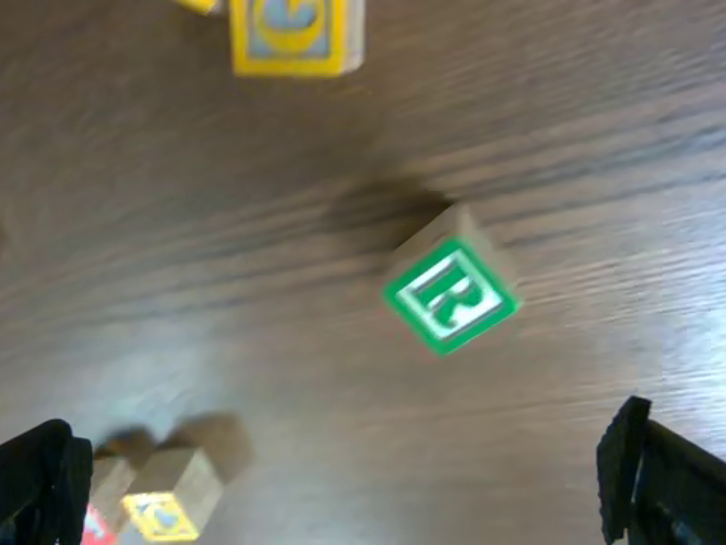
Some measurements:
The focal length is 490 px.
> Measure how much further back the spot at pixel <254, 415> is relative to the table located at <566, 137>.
6.8 cm.
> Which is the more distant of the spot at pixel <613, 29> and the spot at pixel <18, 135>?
The spot at pixel <18, 135>.
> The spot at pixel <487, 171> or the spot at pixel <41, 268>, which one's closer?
The spot at pixel <487, 171>.
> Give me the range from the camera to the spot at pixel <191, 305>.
20.2 cm.
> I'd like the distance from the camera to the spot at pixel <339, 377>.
20.6 cm.
